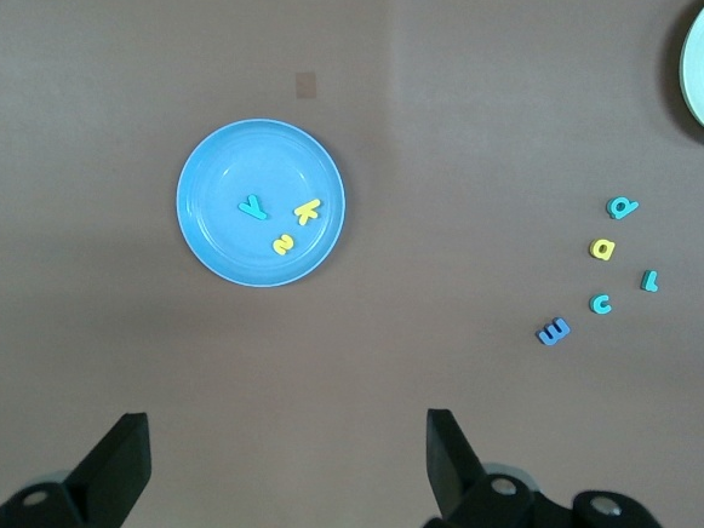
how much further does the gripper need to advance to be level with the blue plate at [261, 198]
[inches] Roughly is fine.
16 inches.
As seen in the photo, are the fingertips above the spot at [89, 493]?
Yes.
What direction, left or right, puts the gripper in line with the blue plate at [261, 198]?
Left!
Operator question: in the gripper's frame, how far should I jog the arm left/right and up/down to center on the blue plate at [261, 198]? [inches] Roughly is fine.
Left 2 inches, then up 3 inches.
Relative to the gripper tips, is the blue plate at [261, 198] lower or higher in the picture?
Higher.
